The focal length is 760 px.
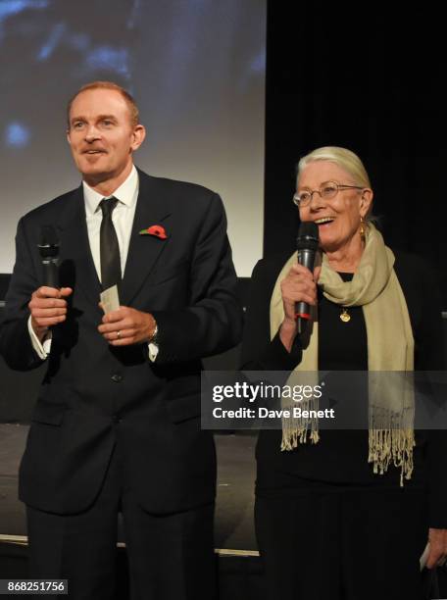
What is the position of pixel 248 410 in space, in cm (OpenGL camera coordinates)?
(6, -26, -182)

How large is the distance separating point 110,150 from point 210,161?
307 cm

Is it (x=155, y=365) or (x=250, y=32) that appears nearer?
(x=155, y=365)

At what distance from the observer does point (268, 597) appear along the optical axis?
5.46 feet

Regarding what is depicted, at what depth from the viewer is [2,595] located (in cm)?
215

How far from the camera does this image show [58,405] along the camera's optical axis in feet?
5.58

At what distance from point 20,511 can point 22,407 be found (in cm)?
207

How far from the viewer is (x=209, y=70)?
15.0ft

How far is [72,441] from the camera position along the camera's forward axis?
5.49 feet

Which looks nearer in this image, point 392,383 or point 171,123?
point 392,383

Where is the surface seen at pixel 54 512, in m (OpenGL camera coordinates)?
(-0.37, -0.46, -1.66)

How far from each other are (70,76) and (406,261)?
340 cm

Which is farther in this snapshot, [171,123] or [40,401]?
[171,123]

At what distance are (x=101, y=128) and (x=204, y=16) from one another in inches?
123

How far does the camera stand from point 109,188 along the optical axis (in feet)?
5.69

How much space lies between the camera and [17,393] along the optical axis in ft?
16.6

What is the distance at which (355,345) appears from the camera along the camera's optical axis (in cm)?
173

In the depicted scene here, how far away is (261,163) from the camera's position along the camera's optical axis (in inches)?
184

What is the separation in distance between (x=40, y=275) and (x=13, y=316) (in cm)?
12

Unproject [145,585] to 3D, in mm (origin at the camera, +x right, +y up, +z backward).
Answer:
(-169, -619, -1647)

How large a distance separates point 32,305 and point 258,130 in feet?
11.1
